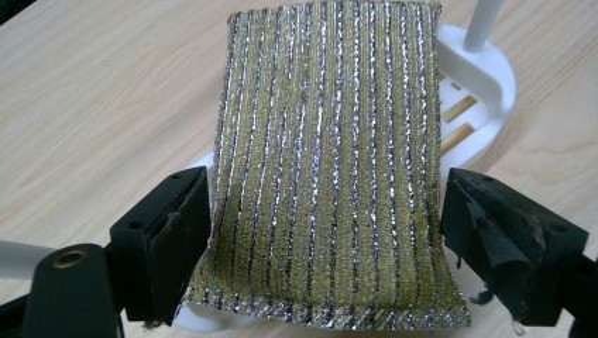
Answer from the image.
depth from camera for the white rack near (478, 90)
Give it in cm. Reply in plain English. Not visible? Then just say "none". Roughly 12.8 centimeters.
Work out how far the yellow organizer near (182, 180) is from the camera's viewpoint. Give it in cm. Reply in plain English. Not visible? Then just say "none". none
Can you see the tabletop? Yes.
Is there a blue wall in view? No.
